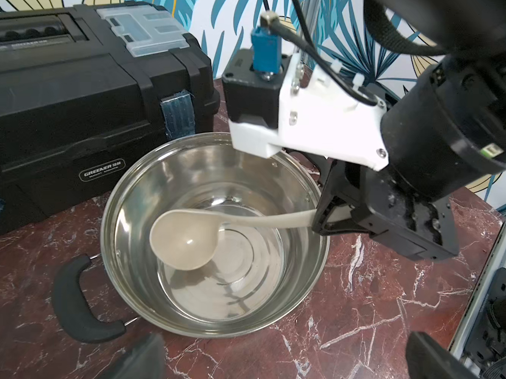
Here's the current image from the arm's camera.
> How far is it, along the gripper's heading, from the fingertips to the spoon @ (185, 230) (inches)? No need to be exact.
Approx. 9in.
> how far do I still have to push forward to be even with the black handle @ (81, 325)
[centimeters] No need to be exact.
About 8cm along the axis.
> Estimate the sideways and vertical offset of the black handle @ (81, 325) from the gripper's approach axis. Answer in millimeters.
You'd move 169mm to the left and 96mm down.
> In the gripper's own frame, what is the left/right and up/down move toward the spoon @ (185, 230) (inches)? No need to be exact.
It's 5in to the left and 4in down in the gripper's frame.
